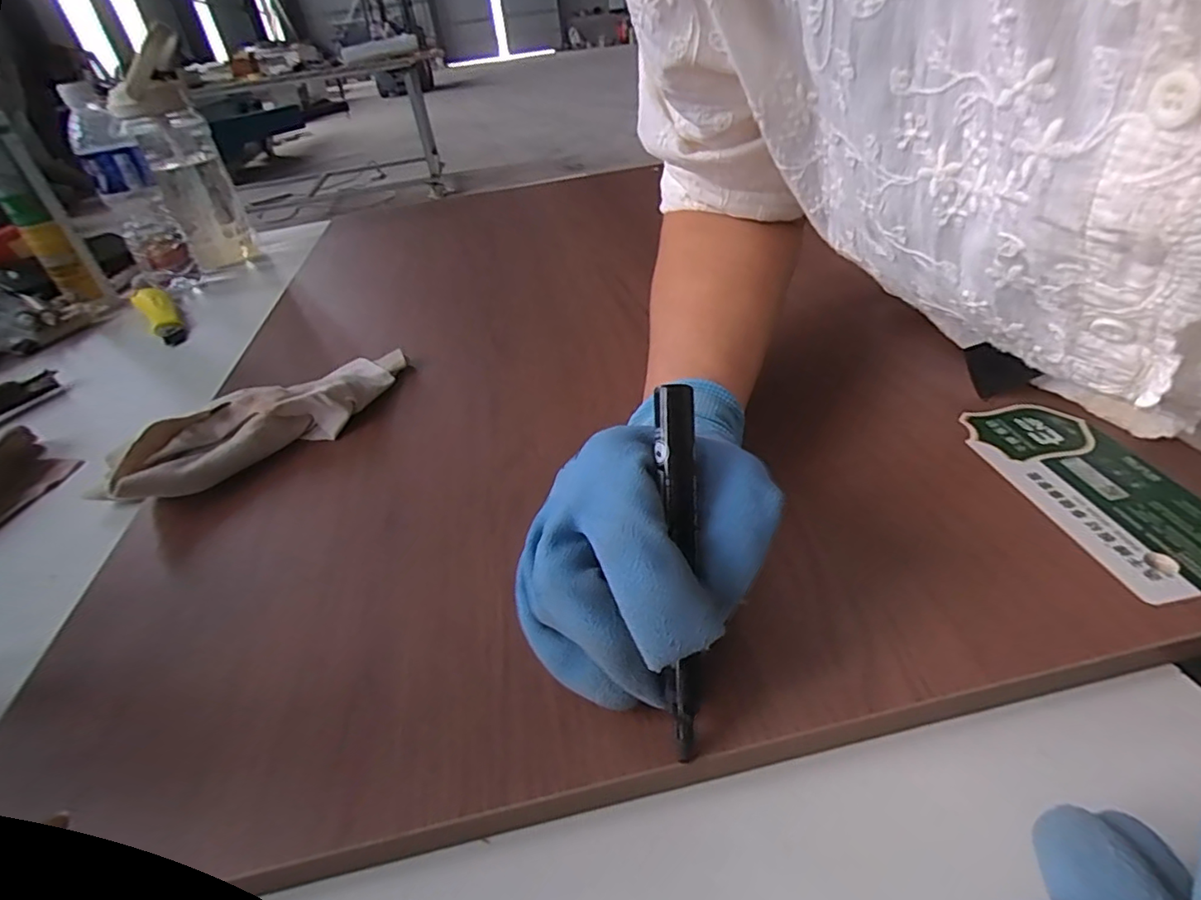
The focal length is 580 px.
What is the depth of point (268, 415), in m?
0.374
